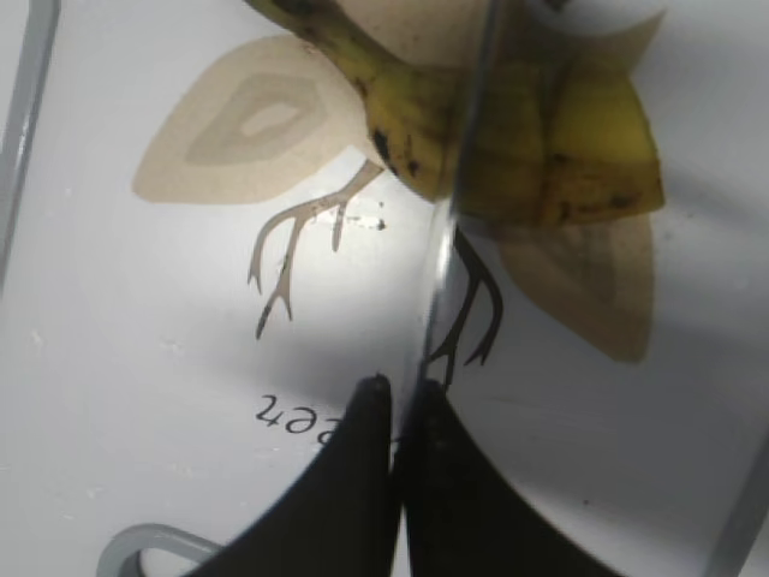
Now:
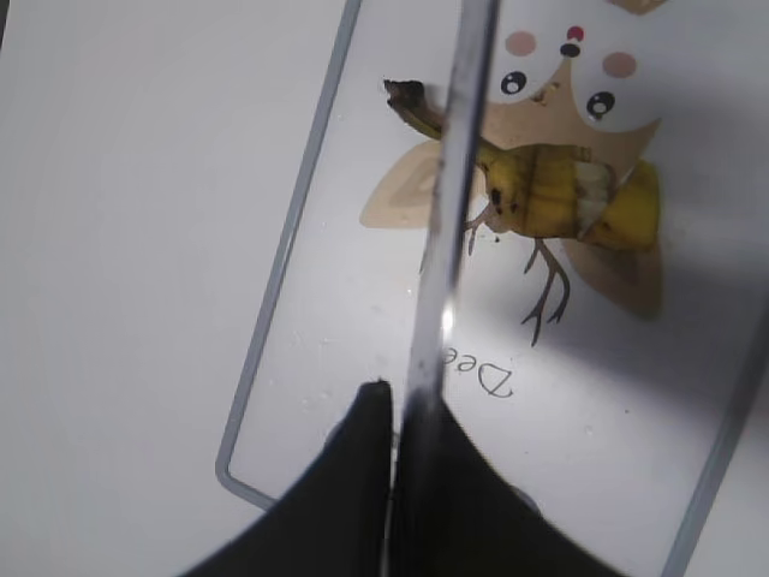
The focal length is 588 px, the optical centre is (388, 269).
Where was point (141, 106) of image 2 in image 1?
out of view
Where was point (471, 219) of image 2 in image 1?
[336, 189]
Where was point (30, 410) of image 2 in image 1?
out of view
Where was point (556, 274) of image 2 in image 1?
[481, 285]
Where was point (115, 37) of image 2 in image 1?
out of view
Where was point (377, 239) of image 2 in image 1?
[169, 223]
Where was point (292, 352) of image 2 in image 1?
[28, 421]
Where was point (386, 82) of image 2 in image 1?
out of view
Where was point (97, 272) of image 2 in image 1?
out of view
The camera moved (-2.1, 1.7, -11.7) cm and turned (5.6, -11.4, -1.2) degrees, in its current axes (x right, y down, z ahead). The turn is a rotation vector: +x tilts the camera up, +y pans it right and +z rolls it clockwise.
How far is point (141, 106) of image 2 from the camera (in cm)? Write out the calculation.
Match in image 1: out of view, so can't triangulate
Depth by eye ≈ 32.5 cm
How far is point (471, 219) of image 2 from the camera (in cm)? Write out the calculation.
Match in image 1: (336, 189)
Lens distortion: small
With the camera's turn undone = (336, 189) rotated by (-5.6, 11.4, 1.2) degrees = (455, 247)
Disparity in y = 247 - 219 = 28 px
Pixels from centre = 247 - 269 = -22 px
Depth = (focal length * move down - pixels from centre * move ahead) / disparity = (588 * 1.7 - (-22) * (-11.7)) / 28 = (999.6 - 257.4) / 28 = 742.2 / 28 = 26.5 cm
